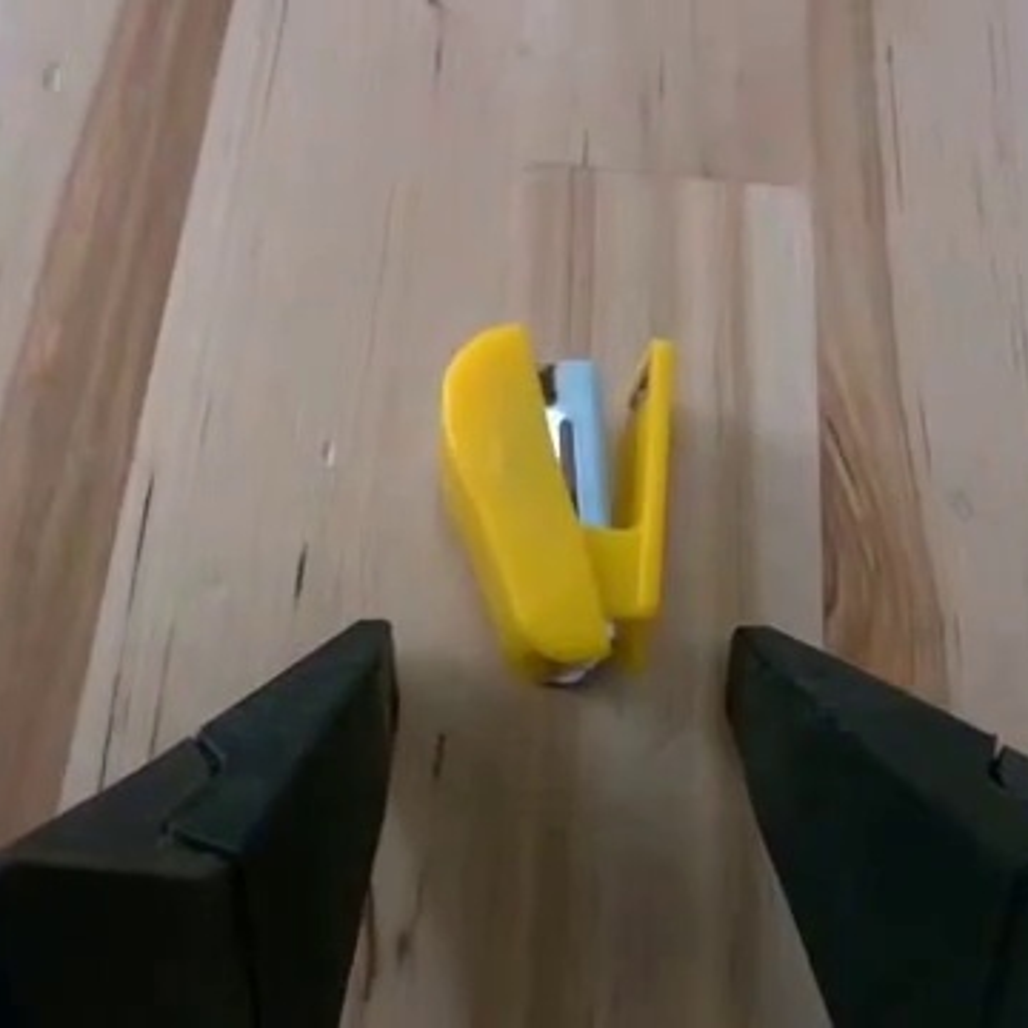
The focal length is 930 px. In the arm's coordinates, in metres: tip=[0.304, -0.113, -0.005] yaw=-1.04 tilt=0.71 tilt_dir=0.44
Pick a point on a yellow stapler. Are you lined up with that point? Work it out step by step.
Yellow stapler: pixel (555, 509)
Spot straight below the gripper: (566, 685)
Offset right in the image ~ -0.003 m
Offset up in the image ~ 0.016 m
Image right, in the arm's axes = (cos(yaw), sin(yaw)) = (cos(-1.04), sin(-1.04)) = (0.506, -0.862)
Image up, in the arm's axes = (-sin(yaw), cos(yaw)) = (0.862, 0.506)
Move = offset right * image right + offset up * image up = -0.003 * (0.506, -0.862) + 0.016 * (0.862, 0.506) = (0.012, 0.011) m
New position = tip + move = (0.304, -0.113) + (0.012, 0.011) = (0.316, -0.102) m
Length of the move = sqrt(0.012**2 + 0.011**2) = 0.016 m
Lined up (within 0.02 m)? 0.016 < 0.02, so yes
